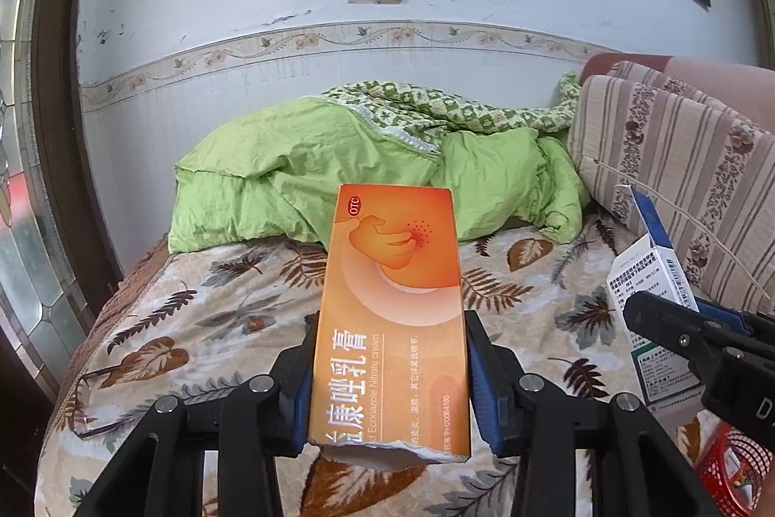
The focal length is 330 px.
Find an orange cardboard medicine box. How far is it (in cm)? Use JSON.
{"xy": [390, 406], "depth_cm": 8.2}
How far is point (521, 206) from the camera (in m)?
0.843
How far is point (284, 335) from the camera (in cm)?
48.1
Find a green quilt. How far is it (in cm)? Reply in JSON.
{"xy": [267, 174], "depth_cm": 67.8}
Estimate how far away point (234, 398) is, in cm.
6.7
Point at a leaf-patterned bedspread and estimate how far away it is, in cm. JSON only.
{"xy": [213, 320], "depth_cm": 50.8}
